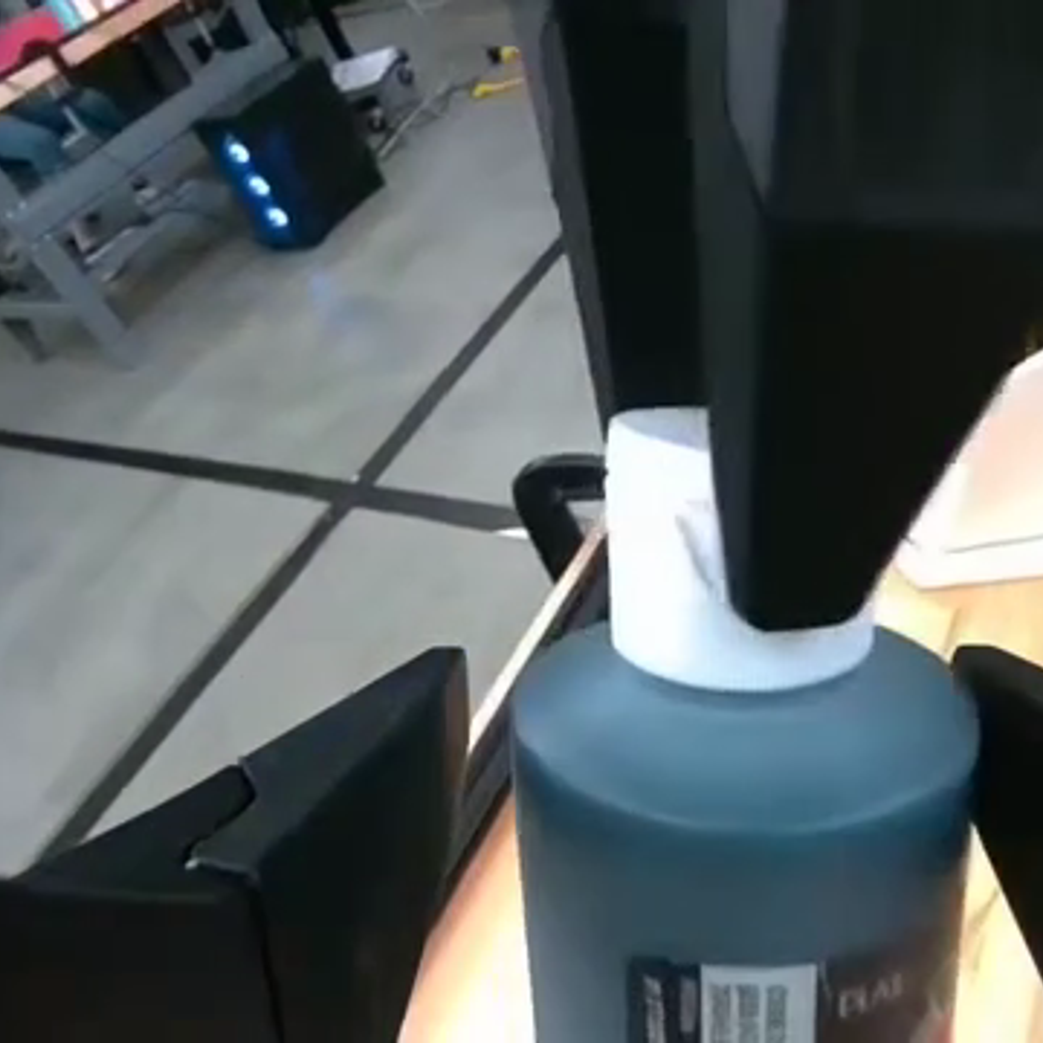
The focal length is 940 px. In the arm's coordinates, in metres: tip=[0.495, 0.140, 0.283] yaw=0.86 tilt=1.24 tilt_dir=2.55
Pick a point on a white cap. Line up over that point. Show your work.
White cap: at (685, 638)
Going straight down, the gripper lands at: (724, 694)
Gap right in the picture ~ 0.001 m
Gap up in the picture ~ -0.010 m (measured parallel to the ground, though from here the point appears above the landing spot)
Picture right, in the arm's axes = (cos(yaw), sin(yaw)) = (cos(0.86), sin(0.86)) = (0.652, 0.758)
Picture up, in the arm's axes = (-sin(yaw), cos(yaw)) = (-0.758, 0.652)
Move = gap right * picture right + gap up * picture up = 0.001 * (0.652, 0.758) + (-0.010) * (-0.758, 0.652) = (0.008, -0.006) m
Goal = tip + move = (0.495, 0.140) + (0.008, -0.006) = (0.503, 0.134) m
Length of the move = sqrt(0.008**2 + (-0.006)**2) = 0.010 m
Lined up before the move (within 0.02 m)? 0.010 < 0.02, so yes
